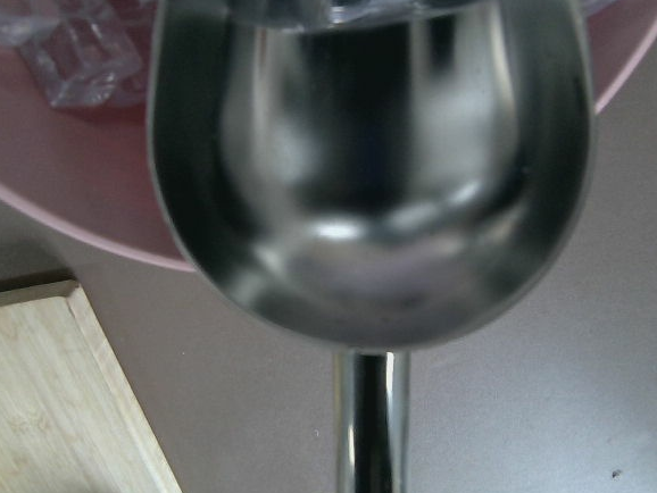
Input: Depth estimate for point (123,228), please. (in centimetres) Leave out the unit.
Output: 14
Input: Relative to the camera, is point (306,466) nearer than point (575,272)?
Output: no
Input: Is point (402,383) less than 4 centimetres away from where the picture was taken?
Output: no
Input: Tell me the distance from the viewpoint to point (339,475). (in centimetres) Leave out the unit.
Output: 11
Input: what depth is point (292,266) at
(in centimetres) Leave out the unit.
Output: 12
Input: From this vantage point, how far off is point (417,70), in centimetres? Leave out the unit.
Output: 12
